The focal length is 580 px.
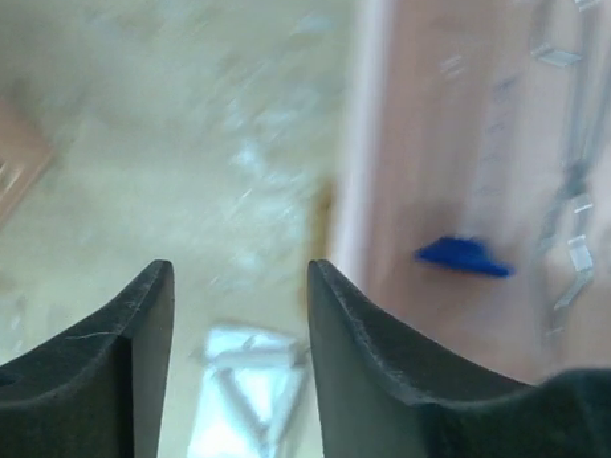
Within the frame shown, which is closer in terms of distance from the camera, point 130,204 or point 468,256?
point 468,256

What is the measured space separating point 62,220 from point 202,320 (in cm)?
13.4

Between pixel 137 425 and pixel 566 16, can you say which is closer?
pixel 137 425

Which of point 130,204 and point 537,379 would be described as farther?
point 130,204

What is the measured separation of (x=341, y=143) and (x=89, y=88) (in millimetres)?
197

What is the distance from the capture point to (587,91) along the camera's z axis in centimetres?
36.2

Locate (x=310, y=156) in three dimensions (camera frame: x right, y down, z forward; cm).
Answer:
(0.2, -4.9, 39.3)

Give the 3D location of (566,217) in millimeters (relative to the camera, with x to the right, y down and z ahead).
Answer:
(156, -7, 364)

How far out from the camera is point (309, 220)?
15.42 inches

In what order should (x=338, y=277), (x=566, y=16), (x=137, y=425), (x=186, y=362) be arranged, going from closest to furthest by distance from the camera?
(x=137, y=425) < (x=338, y=277) < (x=566, y=16) < (x=186, y=362)

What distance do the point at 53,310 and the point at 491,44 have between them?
0.36 m

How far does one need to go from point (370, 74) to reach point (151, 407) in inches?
6.95

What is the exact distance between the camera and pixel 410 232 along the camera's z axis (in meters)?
0.38

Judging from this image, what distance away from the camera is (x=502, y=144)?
0.37 metres

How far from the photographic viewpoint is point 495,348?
369 millimetres

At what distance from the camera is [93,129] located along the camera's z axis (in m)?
0.42

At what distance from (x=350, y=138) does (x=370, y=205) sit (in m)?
0.03

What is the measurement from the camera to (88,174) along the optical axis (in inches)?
16.53

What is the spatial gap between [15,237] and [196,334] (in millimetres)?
167

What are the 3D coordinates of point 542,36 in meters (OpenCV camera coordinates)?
(0.145, -0.119, 0.367)

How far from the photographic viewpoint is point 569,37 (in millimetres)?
364

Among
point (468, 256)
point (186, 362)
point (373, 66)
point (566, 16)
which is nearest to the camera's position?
point (373, 66)

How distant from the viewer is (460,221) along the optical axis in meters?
0.37
